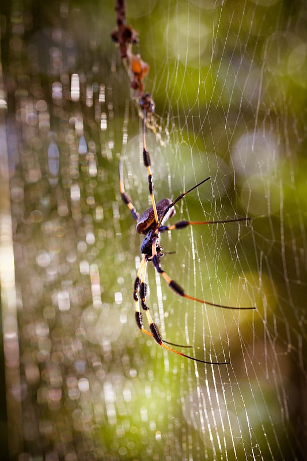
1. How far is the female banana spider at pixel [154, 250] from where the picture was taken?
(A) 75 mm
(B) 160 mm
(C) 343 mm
(B) 160 mm
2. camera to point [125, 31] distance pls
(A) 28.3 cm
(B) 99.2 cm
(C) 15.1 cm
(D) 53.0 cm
(C) 15.1 cm
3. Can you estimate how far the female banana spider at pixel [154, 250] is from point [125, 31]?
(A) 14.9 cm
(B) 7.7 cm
(B) 7.7 cm
